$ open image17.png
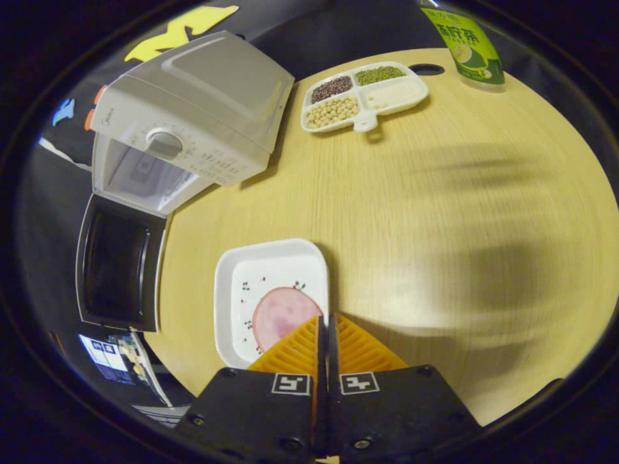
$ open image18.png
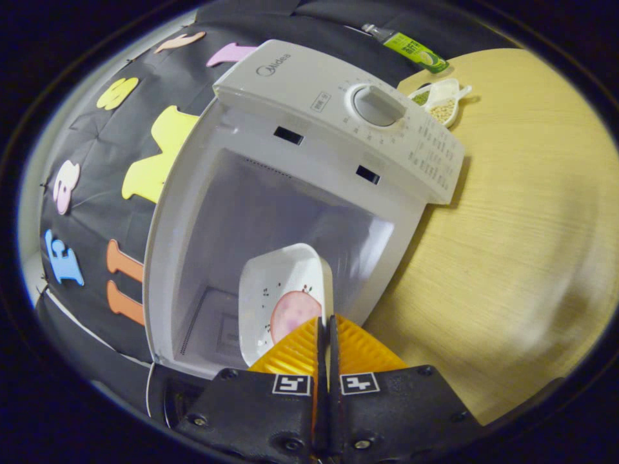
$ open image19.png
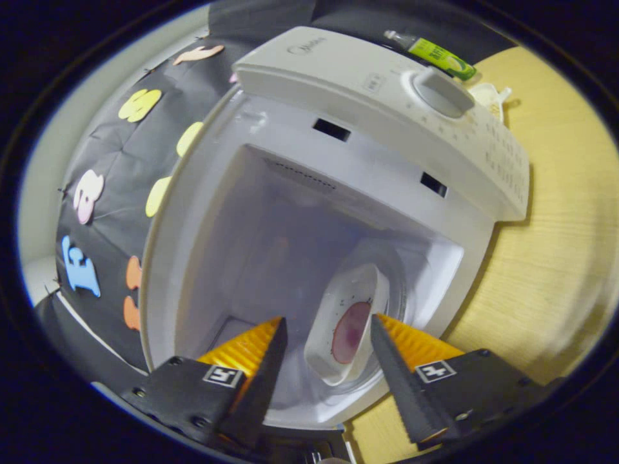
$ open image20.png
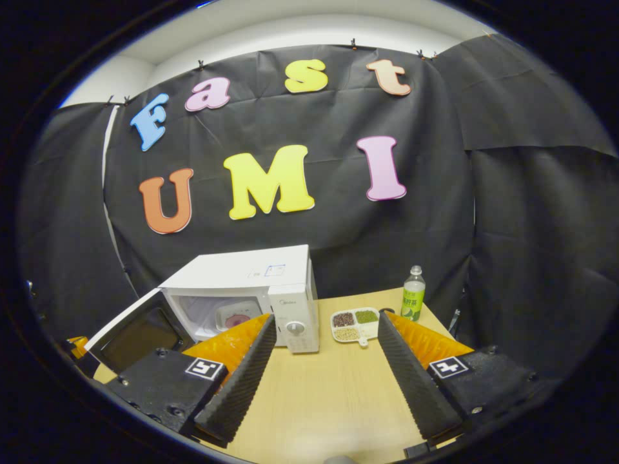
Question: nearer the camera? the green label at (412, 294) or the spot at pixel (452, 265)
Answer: Going with the green label at (412, 294).

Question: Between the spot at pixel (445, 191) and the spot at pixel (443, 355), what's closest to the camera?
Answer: That would be the spot at pixel (443, 355).

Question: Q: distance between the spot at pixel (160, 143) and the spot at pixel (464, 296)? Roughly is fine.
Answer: About 181 cm, straight-line.

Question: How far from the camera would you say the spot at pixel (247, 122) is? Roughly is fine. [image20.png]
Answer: 75 cm or so.

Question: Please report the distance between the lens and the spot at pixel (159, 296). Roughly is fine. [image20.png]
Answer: I'd say 41 cm.

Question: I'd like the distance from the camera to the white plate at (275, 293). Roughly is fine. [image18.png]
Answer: 19 cm from the camera.

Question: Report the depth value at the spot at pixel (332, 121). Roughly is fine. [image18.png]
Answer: It's about 12 cm away.

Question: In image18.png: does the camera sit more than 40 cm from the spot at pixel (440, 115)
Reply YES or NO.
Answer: NO.

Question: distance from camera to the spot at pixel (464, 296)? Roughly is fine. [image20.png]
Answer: Roughly 83 cm from the viewpoint.

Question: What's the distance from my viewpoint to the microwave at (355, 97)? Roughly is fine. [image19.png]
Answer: About 8 cm.

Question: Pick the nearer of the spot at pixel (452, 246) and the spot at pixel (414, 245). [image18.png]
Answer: The spot at pixel (452, 246), it seems.

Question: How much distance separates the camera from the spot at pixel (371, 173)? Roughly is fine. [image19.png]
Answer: 12 cm or so.

